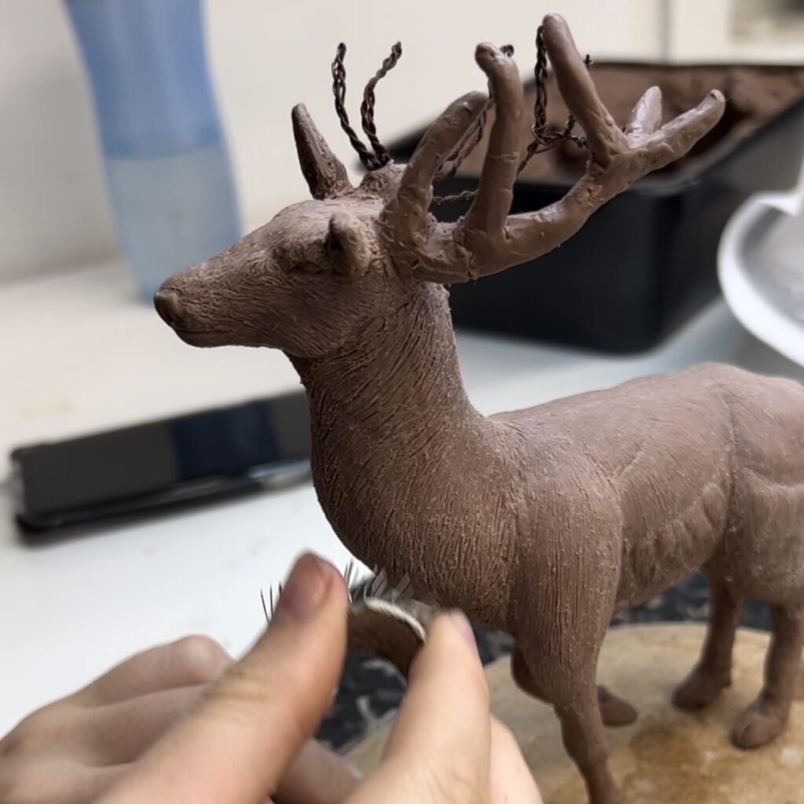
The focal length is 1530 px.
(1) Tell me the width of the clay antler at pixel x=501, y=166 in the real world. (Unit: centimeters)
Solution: 4.7 cm
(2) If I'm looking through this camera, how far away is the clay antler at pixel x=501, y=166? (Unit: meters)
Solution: 0.338 m
